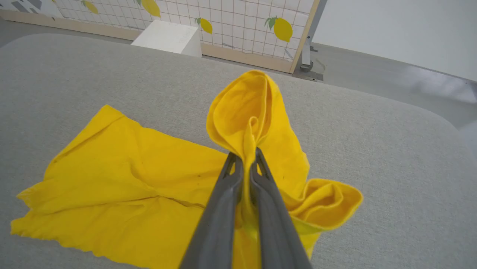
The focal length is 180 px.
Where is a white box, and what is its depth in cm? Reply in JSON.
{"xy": [168, 36], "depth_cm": 77.9}
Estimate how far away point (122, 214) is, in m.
0.210
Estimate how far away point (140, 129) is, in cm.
26.0
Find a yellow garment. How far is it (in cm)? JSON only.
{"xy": [116, 203], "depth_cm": 21.5}
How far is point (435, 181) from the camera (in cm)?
27.6
